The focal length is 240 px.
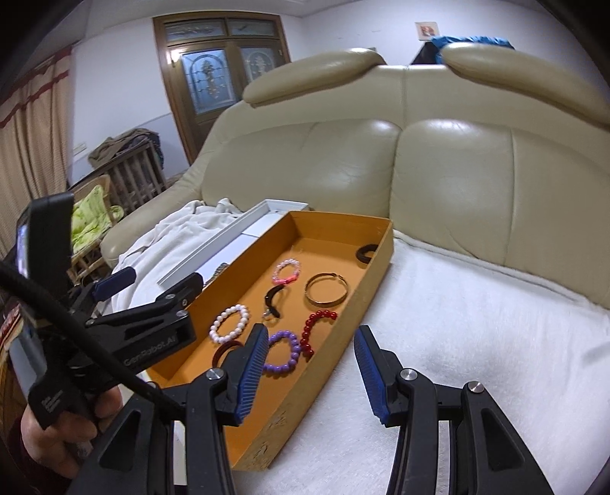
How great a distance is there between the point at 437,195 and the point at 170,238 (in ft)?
2.202

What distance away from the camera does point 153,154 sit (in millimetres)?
1529

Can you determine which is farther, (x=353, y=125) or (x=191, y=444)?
(x=353, y=125)

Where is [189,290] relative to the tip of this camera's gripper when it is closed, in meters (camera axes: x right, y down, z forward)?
(-0.090, -0.020, 0.030)

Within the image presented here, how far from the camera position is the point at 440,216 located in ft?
1.187

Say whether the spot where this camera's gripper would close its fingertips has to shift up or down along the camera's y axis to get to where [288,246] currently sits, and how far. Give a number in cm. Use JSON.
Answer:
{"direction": "up", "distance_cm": 7.8}

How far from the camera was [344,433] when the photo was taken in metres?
0.188

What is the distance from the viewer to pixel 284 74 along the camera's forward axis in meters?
0.566

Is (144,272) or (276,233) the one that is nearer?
(276,233)

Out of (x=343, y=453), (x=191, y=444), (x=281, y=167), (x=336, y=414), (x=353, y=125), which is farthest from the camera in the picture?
(x=281, y=167)

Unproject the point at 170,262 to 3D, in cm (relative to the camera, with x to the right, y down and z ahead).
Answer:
(-35.1, -1.5, 52.6)

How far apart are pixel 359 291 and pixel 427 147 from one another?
0.337 m

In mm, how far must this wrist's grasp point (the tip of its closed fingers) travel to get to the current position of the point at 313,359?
84

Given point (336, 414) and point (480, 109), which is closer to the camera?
point (336, 414)

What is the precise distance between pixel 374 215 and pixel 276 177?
10.88 inches

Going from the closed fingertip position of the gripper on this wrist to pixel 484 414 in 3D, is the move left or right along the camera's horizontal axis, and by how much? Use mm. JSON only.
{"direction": "right", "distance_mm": 59}

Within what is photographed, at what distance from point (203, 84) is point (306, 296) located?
330.3cm

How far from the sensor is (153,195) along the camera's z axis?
1661 millimetres

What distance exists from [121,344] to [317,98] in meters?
0.741

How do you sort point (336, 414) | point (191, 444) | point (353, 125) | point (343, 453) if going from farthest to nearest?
point (353, 125) > point (336, 414) > point (343, 453) > point (191, 444)

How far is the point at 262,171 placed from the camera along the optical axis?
24.03 inches

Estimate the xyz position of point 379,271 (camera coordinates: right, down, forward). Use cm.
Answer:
(9.6, 0.4, 30.9)

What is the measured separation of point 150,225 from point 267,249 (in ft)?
2.002

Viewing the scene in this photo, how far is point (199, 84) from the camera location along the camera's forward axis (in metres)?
2.072

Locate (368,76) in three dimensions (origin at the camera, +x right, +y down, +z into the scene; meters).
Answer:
(0.163, -0.529, 0.469)

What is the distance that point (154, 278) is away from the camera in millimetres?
493

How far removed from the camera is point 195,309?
1.000ft
